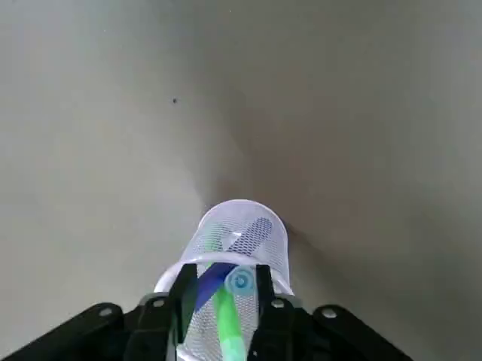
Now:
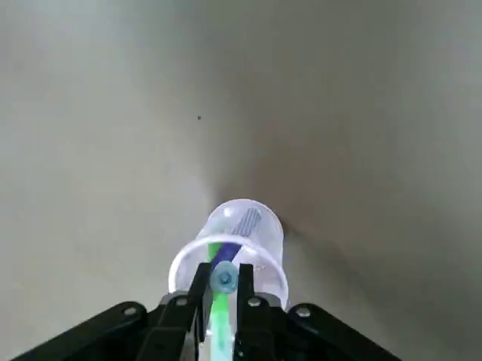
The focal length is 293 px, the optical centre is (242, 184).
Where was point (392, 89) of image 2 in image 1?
[412, 65]
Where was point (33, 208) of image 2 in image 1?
out of view
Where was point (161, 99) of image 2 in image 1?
[126, 75]
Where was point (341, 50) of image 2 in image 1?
[351, 13]
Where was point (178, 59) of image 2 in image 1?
[145, 22]
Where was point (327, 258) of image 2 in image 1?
[327, 265]
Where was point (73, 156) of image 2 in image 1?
[21, 145]
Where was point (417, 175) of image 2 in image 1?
[436, 170]
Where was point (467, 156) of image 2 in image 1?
out of view
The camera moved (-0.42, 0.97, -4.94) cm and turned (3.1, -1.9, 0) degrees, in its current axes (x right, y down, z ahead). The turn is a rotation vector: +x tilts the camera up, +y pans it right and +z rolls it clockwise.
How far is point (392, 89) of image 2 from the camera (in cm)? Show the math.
Same point in image 1: (412, 65)
Lens distortion: small
Without the rotation = (412, 65) rotated by (-3.1, 1.9, 0) degrees = (422, 81)
Disparity in x = 422 - 392 = 30 px
Pixels from centre = 422 - 242 = 180 px
Depth = (focal length * move right - pixels from centre * move ahead) / disparity = (293 * (-0.42) - 180 * (-4.94)) / 30 = (-123.06 - (-889.2)) / 30 = 766.14 / 30 = 25.5 cm
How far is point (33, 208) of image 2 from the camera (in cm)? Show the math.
Same point in image 1: out of view, so can't triangulate
Estimated depth ~ 33.5 cm
